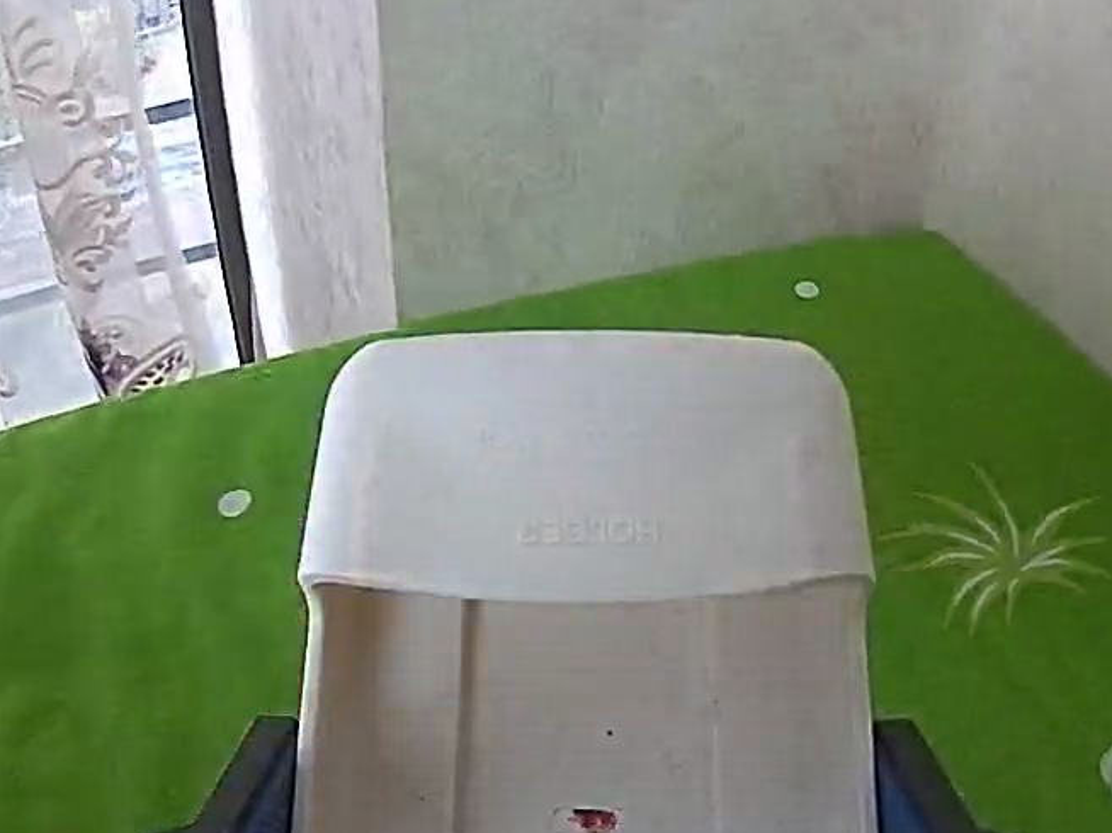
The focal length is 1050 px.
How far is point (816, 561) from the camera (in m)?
0.113
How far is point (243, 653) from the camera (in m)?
0.254
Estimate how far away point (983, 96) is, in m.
0.380
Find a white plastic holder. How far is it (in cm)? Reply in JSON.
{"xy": [582, 753], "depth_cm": 10.8}
